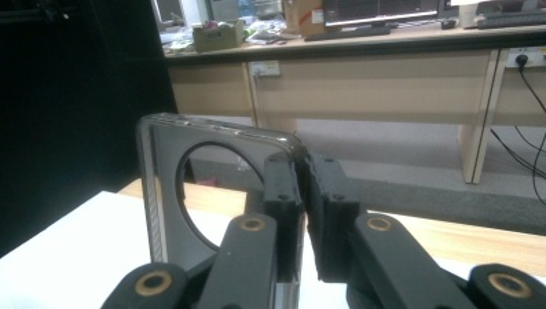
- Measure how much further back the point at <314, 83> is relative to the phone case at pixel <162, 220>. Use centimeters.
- about 145 centimeters
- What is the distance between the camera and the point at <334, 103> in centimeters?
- about 165 centimeters
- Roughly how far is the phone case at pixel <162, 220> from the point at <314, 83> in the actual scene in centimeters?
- about 154 centimeters
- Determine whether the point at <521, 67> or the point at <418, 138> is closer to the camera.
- the point at <521, 67>
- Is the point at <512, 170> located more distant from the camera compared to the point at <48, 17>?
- yes
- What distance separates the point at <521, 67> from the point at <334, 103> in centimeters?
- about 80 centimeters
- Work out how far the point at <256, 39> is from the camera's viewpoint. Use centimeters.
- about 180 centimeters
